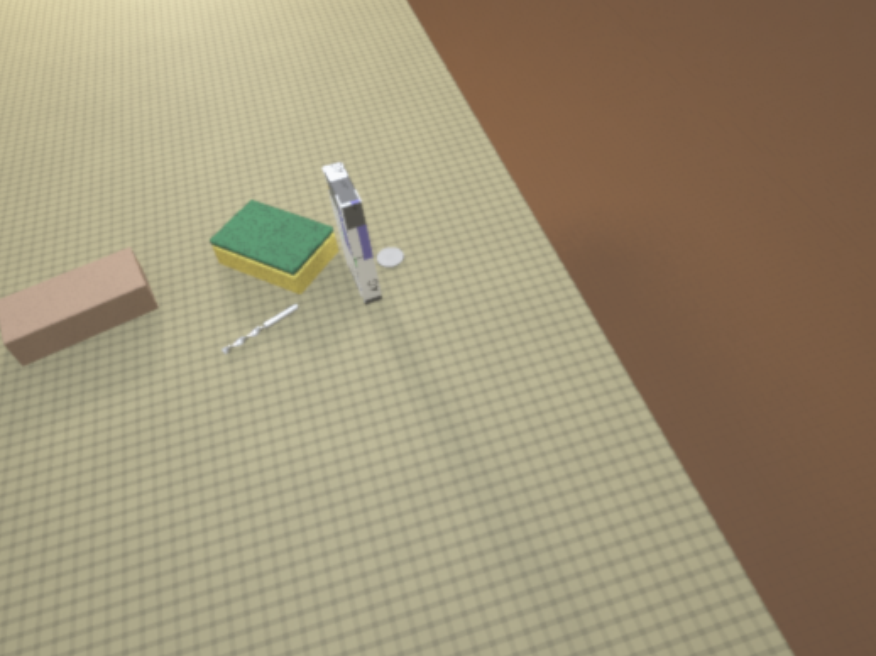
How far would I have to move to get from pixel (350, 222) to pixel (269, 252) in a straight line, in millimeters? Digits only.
110
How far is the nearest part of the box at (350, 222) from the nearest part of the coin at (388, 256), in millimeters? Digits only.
10
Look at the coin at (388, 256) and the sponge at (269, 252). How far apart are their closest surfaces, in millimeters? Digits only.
36
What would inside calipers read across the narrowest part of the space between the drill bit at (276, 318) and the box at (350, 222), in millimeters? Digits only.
52
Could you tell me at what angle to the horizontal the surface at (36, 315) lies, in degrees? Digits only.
0
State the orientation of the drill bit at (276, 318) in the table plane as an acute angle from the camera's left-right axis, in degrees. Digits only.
40
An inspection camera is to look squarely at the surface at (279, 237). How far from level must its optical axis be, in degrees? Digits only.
90
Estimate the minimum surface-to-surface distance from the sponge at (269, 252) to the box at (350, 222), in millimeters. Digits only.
15
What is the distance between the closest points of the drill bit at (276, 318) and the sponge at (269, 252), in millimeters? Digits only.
13
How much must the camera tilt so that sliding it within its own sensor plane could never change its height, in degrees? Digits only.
40
